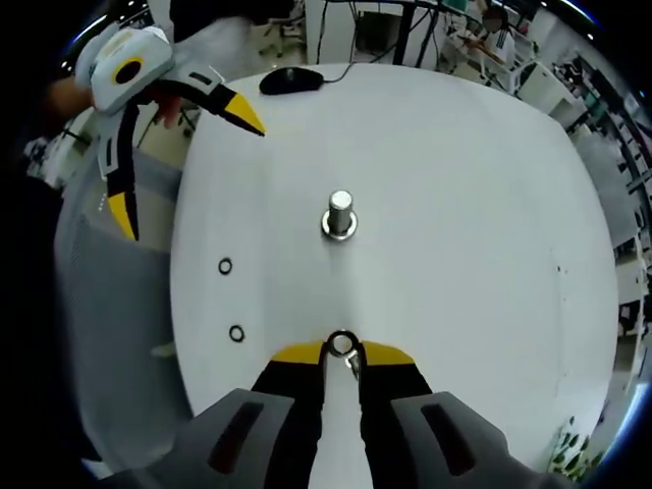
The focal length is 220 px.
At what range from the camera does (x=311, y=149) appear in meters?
0.258

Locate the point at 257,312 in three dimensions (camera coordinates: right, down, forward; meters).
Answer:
(-0.078, 0.064, 0.205)

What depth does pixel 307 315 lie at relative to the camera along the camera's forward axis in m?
0.205

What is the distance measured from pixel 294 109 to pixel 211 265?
256mm

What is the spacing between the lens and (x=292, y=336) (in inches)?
7.82

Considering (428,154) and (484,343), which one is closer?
(484,343)

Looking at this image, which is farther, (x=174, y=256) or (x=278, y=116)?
(x=278, y=116)

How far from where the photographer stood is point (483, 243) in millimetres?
225

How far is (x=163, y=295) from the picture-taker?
21.0cm

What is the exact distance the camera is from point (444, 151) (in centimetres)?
26.2

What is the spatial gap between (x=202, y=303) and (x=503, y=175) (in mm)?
465

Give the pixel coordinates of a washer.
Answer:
[342,342]

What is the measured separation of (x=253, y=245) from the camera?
0.224 metres

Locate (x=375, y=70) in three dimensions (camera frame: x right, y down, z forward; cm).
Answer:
(8.4, -35.9, 31.9)

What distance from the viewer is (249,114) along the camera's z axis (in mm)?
160

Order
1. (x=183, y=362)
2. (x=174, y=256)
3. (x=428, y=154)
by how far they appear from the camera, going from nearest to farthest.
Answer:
1. (x=183, y=362)
2. (x=174, y=256)
3. (x=428, y=154)

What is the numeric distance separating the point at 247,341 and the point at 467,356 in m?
0.243

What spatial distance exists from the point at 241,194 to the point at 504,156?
0.430 m
